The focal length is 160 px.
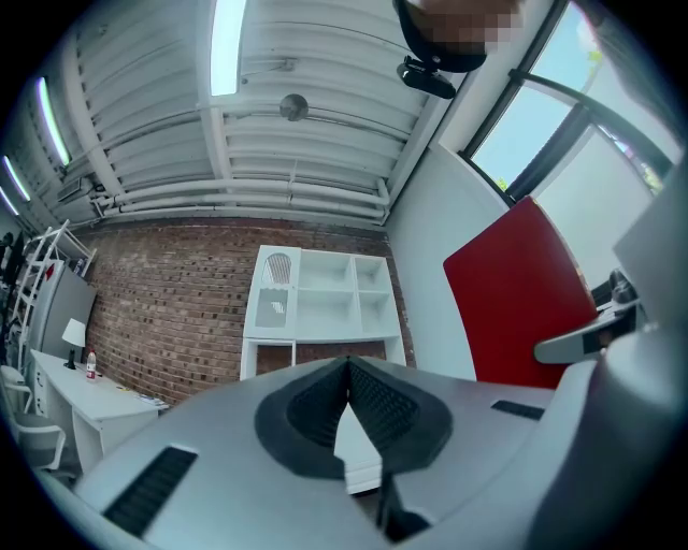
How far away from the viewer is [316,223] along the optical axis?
173.2cm

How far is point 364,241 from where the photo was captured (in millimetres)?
1790

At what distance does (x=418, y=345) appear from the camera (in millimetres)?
1296

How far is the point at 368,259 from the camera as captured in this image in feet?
4.180

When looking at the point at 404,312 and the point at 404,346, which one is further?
the point at 404,312

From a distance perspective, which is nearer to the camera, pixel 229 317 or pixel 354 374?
pixel 354 374

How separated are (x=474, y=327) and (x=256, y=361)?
1193 mm

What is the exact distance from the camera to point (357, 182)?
1676 millimetres

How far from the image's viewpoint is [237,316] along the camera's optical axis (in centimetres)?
108.8

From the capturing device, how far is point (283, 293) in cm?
95.7

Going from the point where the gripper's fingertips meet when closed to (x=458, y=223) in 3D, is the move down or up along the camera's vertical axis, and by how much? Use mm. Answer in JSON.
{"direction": "up", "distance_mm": 412}

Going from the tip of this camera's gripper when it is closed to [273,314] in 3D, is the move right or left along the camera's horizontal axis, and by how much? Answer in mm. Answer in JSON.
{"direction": "left", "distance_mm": 422}

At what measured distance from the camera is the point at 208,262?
3.960 feet

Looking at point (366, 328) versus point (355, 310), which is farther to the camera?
point (366, 328)

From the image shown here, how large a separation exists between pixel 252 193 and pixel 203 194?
1.690 feet

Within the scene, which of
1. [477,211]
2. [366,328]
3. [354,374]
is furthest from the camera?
[366,328]

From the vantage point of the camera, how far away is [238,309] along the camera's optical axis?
3.647ft

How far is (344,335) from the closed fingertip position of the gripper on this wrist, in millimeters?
901

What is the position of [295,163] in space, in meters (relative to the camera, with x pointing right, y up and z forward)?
(-0.504, 1.137, 1.418)

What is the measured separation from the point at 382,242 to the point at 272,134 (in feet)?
5.221

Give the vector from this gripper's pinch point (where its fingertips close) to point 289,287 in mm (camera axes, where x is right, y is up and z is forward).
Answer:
(-351, -20, 869)

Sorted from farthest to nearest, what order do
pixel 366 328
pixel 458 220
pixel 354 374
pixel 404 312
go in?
pixel 404 312 > pixel 366 328 > pixel 458 220 > pixel 354 374

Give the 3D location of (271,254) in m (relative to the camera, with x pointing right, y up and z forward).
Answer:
(-0.507, 0.149, 1.060)

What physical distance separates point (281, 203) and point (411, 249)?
4.351 ft

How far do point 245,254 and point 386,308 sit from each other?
1314 millimetres

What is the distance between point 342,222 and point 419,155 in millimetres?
1054

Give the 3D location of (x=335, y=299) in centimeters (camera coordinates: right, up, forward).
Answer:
(-6.4, -17.2, 116.8)
